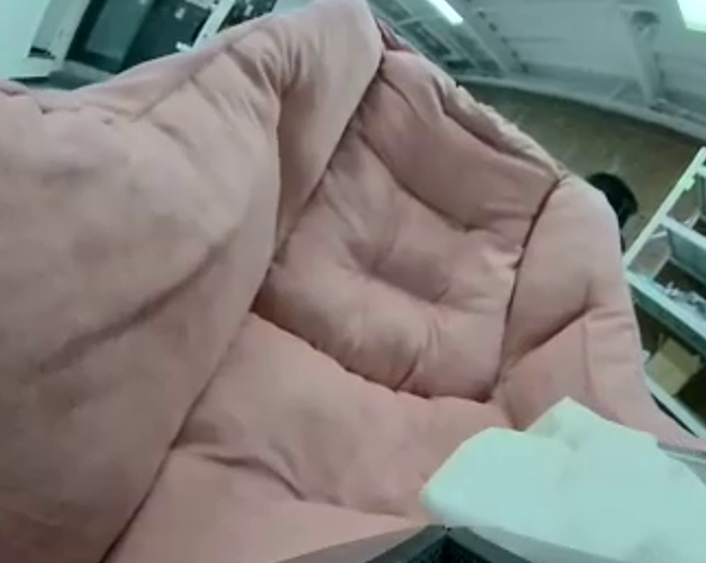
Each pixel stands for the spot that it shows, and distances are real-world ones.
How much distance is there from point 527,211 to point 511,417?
0.349 m

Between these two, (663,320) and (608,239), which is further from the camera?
(663,320)

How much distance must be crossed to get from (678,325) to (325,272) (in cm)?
199.5

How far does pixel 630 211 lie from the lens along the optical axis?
3.400 ft

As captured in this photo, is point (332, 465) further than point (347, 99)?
No

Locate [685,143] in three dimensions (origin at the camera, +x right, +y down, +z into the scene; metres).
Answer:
(2.588, -1.368, 1.920)

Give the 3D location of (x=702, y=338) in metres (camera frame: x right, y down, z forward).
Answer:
(1.735, 0.181, 1.090)

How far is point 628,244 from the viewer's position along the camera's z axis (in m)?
2.127

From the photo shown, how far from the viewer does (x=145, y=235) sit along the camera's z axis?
15.2cm

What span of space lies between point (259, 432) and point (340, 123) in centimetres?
36.9

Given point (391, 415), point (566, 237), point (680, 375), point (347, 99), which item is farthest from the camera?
point (680, 375)

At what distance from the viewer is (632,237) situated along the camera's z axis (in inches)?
82.92

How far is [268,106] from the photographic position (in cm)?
30.1

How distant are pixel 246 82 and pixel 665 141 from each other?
3388mm

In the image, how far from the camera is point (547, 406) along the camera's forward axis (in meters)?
0.331

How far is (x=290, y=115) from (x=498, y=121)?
0.343m

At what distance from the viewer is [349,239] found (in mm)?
426

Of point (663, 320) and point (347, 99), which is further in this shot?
point (663, 320)

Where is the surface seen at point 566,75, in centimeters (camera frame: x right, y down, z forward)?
(216.4, -244.7, 309.0)

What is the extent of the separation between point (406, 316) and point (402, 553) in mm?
372

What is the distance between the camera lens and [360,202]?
0.442 m

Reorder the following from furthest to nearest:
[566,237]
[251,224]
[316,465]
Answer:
1. [566,237]
2. [251,224]
3. [316,465]

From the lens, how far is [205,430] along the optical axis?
0.195m
